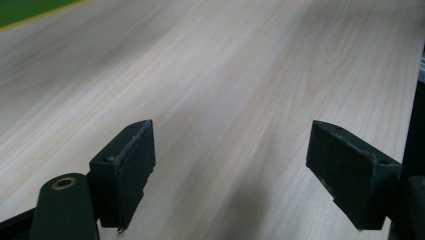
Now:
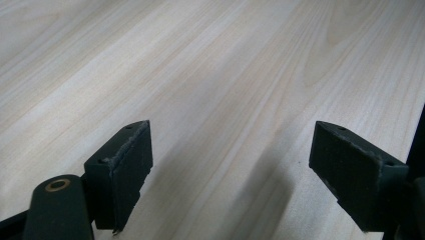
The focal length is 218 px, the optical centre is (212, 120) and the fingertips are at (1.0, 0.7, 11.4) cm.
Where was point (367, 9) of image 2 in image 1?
[342, 57]
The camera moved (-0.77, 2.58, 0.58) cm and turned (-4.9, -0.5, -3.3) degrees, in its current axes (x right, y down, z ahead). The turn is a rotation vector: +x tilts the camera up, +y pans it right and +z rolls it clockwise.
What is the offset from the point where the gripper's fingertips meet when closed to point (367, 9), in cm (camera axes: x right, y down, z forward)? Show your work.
Same point in image 1: (342, 57)
Lens distortion: small
Corrected for the turn = (342, 57) rotated by (4.9, 0.5, 3.3) degrees = (352, 44)
Shift in y = 44 - 9 = 35 px
Pixels from centre = 44 - 120 = -76 px
Depth = (focal length * move down - pixels from centre * move ahead) / shift = (218 * 2.58 - (-76) * 0.58) / 35 = (562.44 - (-44.08)) / 35 = 606.52 / 35 = 17.3 cm
Right of the camera = (x - centre x) * depth / focal length = (367 - 212) * 17.3 / 218 = 12.3 cm
Down from the camera = (y - centre y) * depth / focal length = (9 - 120) * 17.3 / 218 = -8.8 cm
From the fingertips = (right, down, depth) - fingertips = (12.3, -8.8, 17.3) - (1.0, 0.7, 11.4) = (11.3, -9.5, 5.9) cm
Would the fingertips close on that exact spot? no
